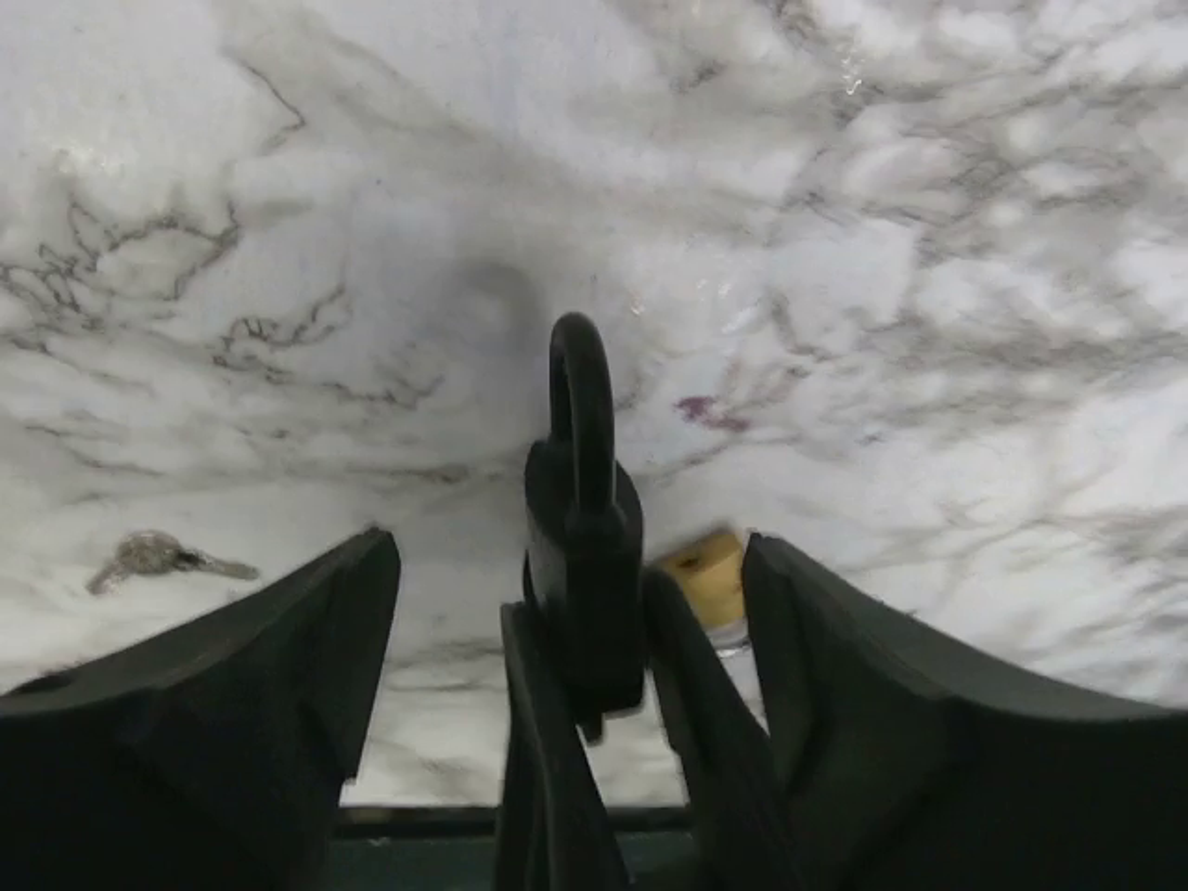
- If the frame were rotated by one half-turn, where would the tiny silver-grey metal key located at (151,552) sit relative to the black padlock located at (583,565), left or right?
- Right
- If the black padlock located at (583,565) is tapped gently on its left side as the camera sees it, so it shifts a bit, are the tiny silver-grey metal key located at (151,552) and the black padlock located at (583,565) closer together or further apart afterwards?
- Further apart
